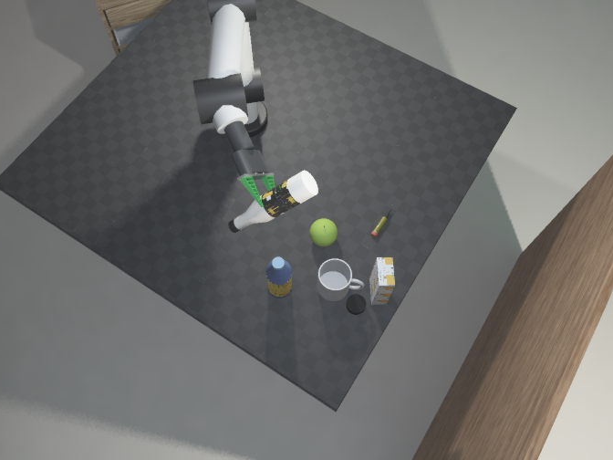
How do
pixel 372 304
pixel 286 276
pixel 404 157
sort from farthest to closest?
pixel 404 157 > pixel 372 304 > pixel 286 276

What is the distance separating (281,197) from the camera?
4.246 ft

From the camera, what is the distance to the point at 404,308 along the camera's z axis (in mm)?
2433

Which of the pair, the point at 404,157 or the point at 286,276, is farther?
the point at 404,157

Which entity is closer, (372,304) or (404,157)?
(372,304)

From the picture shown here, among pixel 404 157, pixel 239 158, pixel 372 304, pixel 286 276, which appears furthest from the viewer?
pixel 404 157

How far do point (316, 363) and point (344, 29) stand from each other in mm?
1119

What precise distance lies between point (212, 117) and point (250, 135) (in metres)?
0.44

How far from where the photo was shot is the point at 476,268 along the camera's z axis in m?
2.51

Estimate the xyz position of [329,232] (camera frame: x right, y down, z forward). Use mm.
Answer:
(63, 6, 1596)

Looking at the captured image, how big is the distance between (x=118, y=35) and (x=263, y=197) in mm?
1620

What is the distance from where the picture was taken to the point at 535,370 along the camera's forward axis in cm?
126.2

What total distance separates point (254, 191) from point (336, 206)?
0.43 m

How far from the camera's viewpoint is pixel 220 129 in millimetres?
1353

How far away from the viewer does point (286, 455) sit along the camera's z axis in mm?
2187

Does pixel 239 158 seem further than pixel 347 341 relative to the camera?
No

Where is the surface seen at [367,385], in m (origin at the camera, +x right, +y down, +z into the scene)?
(0.236, 0.604, 2.299)

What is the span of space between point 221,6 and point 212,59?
0.449 feet

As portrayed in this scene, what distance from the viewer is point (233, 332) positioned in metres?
1.54

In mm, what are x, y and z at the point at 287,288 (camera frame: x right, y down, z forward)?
(-49, 154, 1541)

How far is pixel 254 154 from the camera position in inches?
53.38

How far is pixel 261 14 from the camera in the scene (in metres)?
2.00

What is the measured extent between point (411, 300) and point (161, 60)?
1.35 metres
